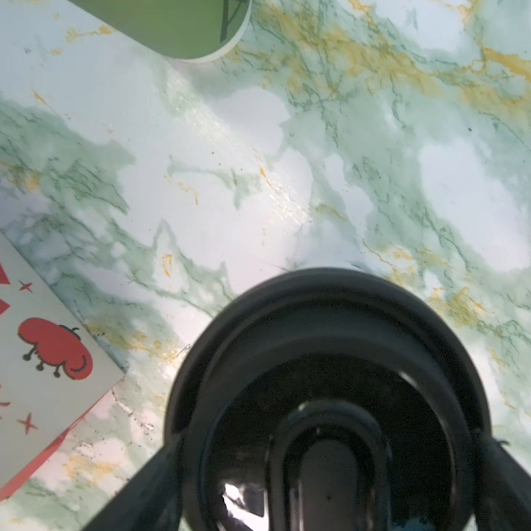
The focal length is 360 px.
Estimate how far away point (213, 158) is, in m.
0.20
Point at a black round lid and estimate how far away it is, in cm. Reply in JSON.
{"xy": [329, 413], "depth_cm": 7.7}
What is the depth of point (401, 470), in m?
0.08
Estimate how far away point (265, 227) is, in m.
0.20
